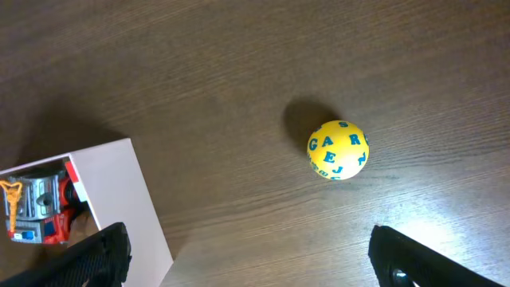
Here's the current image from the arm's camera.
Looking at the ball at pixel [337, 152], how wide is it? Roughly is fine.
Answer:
Something like 6 centimetres.
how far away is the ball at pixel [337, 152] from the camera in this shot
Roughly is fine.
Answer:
About 26 centimetres from the camera.
